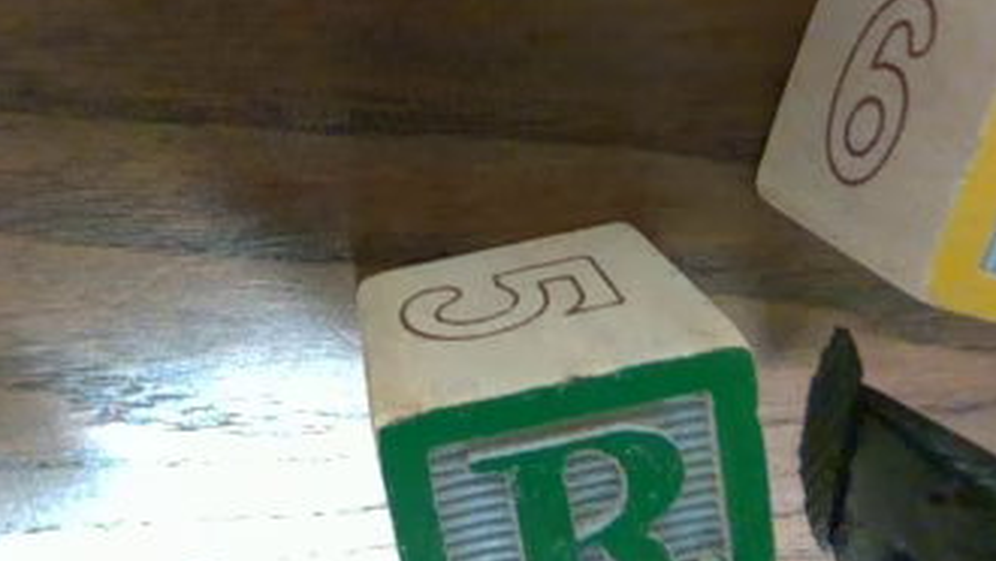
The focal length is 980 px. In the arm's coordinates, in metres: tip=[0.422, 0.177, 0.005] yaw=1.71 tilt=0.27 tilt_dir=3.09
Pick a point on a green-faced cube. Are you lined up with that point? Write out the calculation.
Green-faced cube: pixel (559, 363)
Going straight down, the gripper lands at: (358, 442)
Error right in the picture ≈ 0.015 m
Error up in the picture ≈ 0.020 m
Picture right, in the arm's axes = (cos(yaw), sin(yaw)) = (cos(1.71), sin(1.71)) = (-0.139, 0.990)
Picture up, in the arm's axes = (-sin(yaw), cos(yaw)) = (-0.990, -0.139)
Move = error right * picture right + error up * picture up = 0.015 * (-0.139, 0.990) + 0.020 * (-0.990, -0.139) = (-0.022, 0.012) m
New position = tip + move = (0.422, 0.177) + (-0.022, 0.012) = (0.400, 0.189) m
Length of the move = sqrt((-0.022)^2 + 0.012^2) = 0.025 m
Lined up (within 0.02 m)? 0.025 >= 0.02, so no
